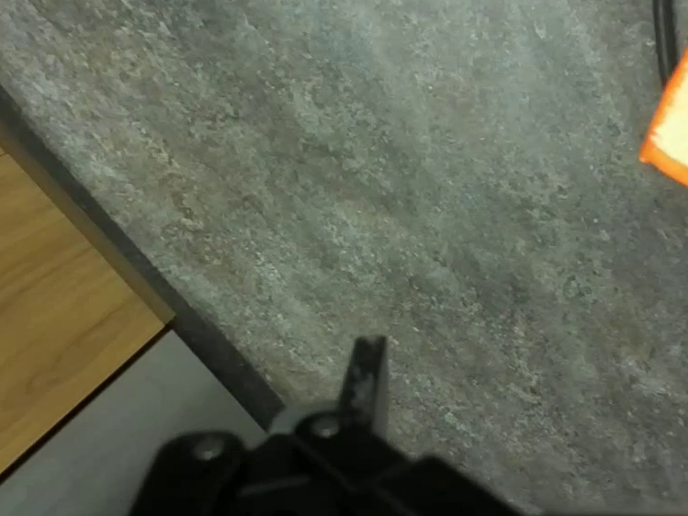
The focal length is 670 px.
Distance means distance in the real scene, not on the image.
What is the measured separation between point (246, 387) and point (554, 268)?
2.751 ft

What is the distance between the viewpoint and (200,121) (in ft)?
4.666

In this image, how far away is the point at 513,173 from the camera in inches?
47.59

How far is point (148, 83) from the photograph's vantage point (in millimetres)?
1430

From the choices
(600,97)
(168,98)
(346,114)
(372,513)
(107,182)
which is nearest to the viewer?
(372,513)

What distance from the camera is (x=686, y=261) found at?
3.770 ft

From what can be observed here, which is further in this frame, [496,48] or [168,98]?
[168,98]

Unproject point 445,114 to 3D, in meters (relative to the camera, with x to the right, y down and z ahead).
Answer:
(0.185, -0.260, 1.213)

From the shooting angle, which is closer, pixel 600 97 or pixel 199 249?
pixel 600 97

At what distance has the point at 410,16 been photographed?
45.86 inches

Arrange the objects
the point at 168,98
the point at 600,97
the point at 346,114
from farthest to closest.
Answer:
1. the point at 168,98
2. the point at 346,114
3. the point at 600,97

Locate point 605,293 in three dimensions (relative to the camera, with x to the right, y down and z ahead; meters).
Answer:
(0.500, 0.067, 1.236)

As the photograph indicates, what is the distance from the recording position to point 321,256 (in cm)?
145.4

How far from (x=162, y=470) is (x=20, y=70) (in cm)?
162.9

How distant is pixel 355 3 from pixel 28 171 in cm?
82.6

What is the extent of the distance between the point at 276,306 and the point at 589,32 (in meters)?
0.880

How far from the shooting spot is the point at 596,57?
1071 millimetres

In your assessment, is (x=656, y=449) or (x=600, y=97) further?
(x=656, y=449)

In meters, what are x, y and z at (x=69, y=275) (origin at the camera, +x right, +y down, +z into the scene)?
(-0.545, 0.037, 1.442)

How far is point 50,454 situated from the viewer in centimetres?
122.5

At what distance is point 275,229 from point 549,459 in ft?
2.593

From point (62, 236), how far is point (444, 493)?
1.519m

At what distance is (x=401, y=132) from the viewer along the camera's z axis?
4.140 feet
